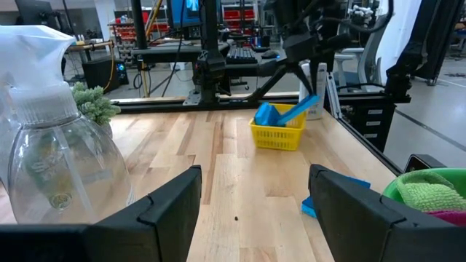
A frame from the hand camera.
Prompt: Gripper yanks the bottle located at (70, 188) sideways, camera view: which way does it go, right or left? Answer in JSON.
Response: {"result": "right"}

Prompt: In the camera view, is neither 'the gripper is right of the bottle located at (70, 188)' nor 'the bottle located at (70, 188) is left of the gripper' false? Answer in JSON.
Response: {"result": "yes"}

